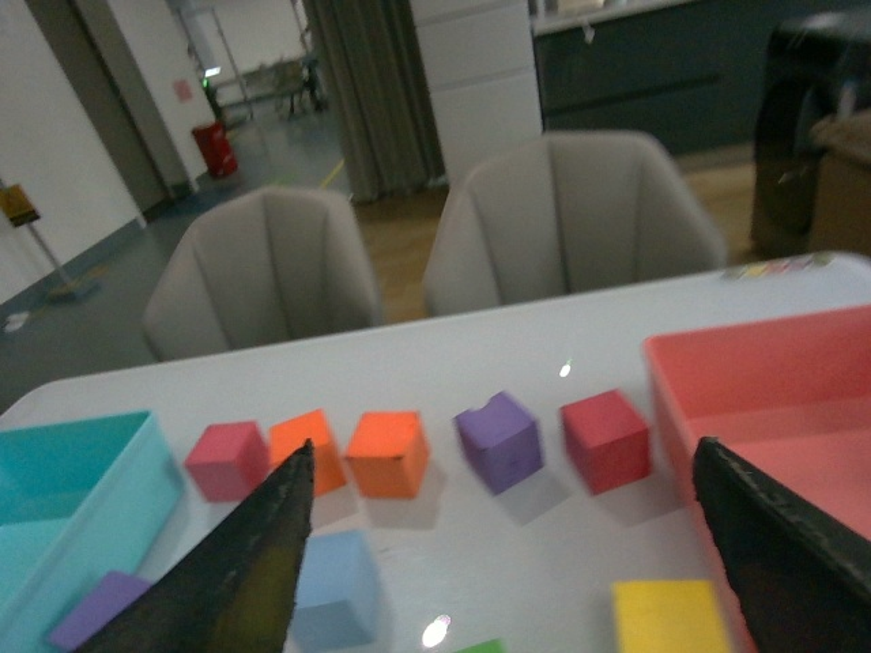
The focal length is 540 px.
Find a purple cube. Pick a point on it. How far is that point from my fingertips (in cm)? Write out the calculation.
Where the fingertips would meet: at (479, 454), depth ≈ 10.0 cm
Purple cube: at (500, 431), depth ≈ 49.4 cm
Ahead = object depth - fingertip depth = 49.4 - 10.0 = 39.4 cm
Right of the fingertips ≈ 5.0 cm
Down from the fingertips ≈ 6.7 cm
Total distance = √(ahead² + right² + down²) = √(39.4² + 5.0² + 6.7²) = 40.3 cm
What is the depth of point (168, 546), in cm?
54.7
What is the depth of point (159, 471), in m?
0.57
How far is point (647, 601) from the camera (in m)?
0.33
